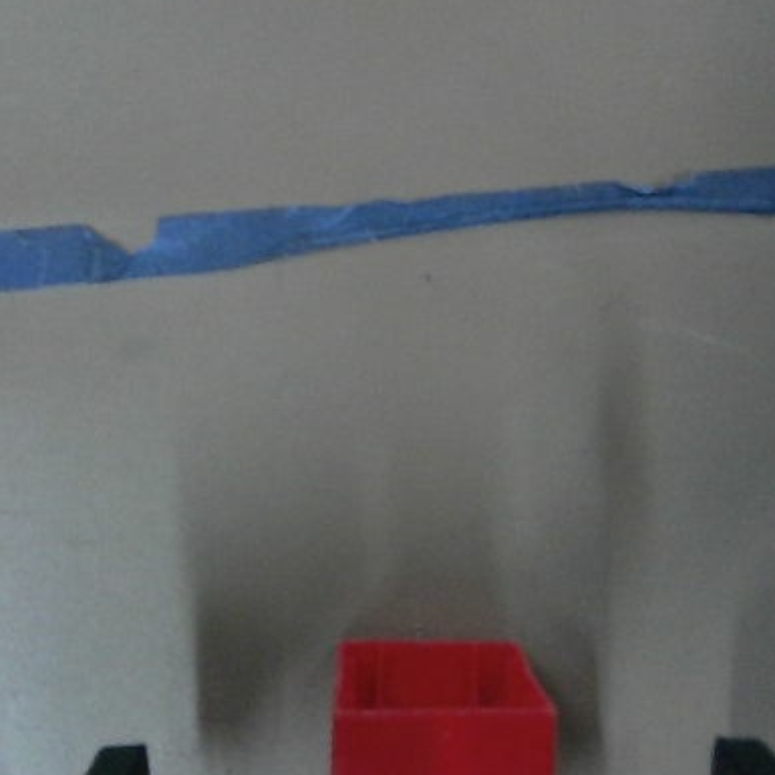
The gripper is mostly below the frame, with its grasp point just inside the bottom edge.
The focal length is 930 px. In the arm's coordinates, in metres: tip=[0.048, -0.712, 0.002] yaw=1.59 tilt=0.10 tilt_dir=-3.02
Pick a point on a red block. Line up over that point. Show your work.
Red block: at (443, 769)
Where the gripper would land: (427, 770)
Error right in the picture ≈ 0.001 m
Error up in the picture ≈ 0.011 m
Picture right, in the arm's axes = (cos(yaw), sin(yaw)) = (cos(1.59), sin(1.59)) = (-0.019, 1.000)
Picture up, in the arm's axes = (-sin(yaw), cos(yaw)) = (-1.000, -0.019)
Move = error right · picture right + error up · picture up = 0.001 · (-0.019, 1.000) + 0.011 · (-1.000, -0.019) = (-0.011, 0.001) m
Goal = tip + move = (0.048, -0.712) + (-0.011, 0.001) = (0.037, -0.711) m
Length of the move = √((-0.011)² + 0.001²) = 0.011 m
Lined up before moving (within 0.02 m)? 0.011 < 0.02, so yes
